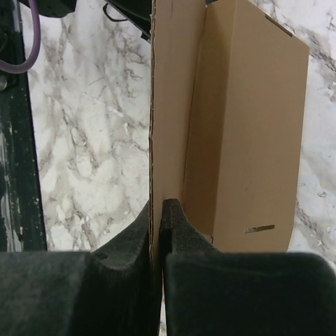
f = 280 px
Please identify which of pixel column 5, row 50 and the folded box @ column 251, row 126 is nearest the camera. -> the folded box @ column 251, row 126
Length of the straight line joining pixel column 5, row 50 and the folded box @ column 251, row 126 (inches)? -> around 20.1 inches
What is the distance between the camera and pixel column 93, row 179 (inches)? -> around 17.2 inches
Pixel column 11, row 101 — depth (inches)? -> around 20.2 inches
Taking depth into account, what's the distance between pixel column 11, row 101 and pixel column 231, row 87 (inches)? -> around 18.1 inches
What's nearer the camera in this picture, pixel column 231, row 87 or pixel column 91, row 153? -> pixel column 231, row 87
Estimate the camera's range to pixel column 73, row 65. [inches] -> around 18.6 inches
